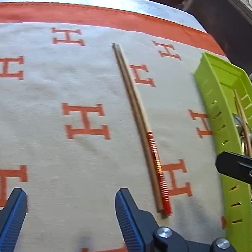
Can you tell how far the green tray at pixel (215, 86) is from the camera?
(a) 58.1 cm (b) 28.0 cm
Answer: b
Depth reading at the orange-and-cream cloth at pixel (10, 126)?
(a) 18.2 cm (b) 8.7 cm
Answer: a
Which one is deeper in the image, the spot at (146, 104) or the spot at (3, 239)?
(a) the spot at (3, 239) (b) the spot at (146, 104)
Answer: b
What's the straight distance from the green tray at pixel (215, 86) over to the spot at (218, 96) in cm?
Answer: 1.7 cm
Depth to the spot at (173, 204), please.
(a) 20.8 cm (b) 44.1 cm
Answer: a
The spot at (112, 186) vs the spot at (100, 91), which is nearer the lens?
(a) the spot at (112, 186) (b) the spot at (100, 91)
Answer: a
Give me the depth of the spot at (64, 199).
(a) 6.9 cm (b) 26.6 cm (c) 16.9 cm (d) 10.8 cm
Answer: c
